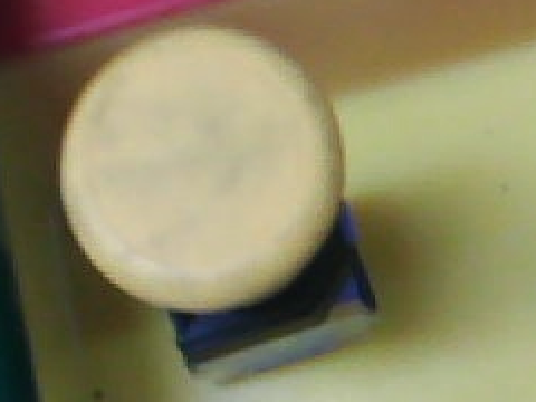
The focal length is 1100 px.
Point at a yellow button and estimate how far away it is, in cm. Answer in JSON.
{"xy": [202, 161], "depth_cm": 14.7}
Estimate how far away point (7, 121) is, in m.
0.214
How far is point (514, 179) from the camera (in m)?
0.219
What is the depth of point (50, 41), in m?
0.208
